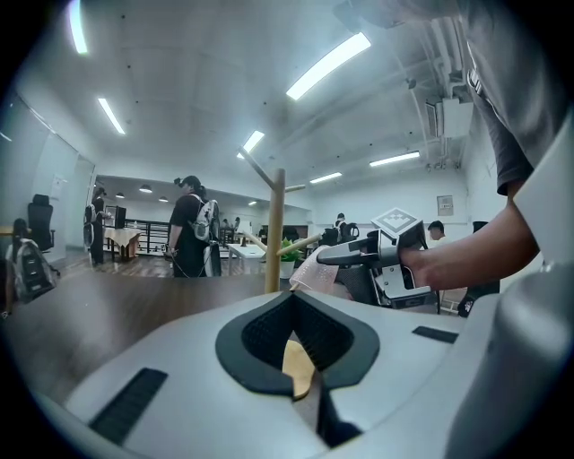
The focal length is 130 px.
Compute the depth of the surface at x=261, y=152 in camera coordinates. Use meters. 3.996 m
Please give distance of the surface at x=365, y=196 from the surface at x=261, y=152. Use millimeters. 3794 mm
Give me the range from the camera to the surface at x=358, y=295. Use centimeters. 20.6 cm
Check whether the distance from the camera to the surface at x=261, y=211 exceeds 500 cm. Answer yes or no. yes
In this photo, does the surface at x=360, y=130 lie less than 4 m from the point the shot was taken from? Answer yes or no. yes
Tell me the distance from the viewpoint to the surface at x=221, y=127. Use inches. 113.6 in
